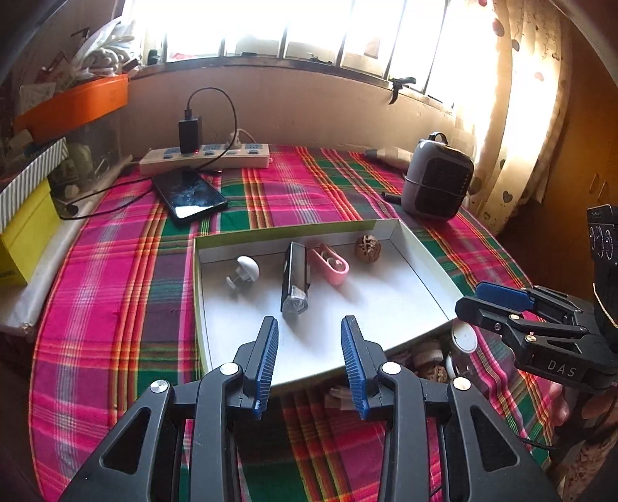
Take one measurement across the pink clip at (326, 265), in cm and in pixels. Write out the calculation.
True span ≈ 2.5 cm
Edges: (320, 272), (337, 254)
Span in the image = √((337 - 320)² + (272 - 254)²) = 25 px
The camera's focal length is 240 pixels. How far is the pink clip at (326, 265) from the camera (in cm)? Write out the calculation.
Distance = focal length × true span / span in the image = 240 × 2.5 / 25 = 24.0 cm
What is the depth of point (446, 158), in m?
0.292
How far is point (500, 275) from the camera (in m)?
0.305
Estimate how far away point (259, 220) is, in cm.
28.8
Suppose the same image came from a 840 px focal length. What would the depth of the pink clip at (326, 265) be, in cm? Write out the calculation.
Distance = focal length × true span / span in the image = 840 × 2.5 / 25 = 84.0 cm
